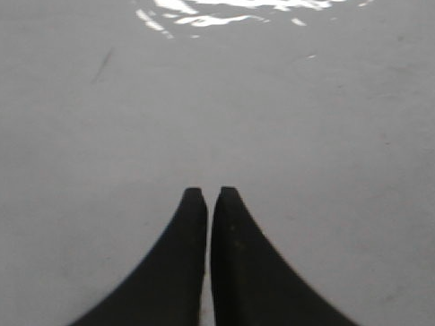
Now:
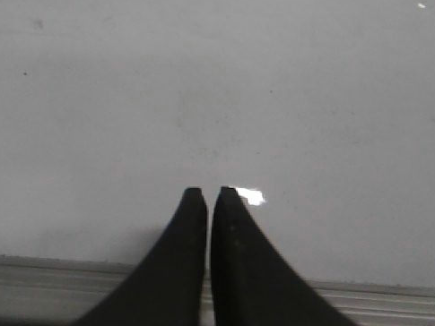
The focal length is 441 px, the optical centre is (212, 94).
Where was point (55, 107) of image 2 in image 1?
out of view
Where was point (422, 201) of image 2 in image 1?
hidden
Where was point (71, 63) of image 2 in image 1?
out of view
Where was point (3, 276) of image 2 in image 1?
out of view
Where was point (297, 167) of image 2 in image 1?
hidden
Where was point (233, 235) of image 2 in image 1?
on the gripper
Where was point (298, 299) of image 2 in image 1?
on the gripper
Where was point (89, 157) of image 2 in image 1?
out of view
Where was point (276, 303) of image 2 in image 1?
on the gripper
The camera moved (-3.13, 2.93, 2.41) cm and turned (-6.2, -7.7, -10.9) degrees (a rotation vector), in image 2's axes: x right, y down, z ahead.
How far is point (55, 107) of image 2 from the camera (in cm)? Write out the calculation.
In image 1: out of view, so can't triangulate
Depth by eye: about 15.5 cm
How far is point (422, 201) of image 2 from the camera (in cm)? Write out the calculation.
In image 1: hidden, so can't triangulate
Depth by eye: about 15.2 cm
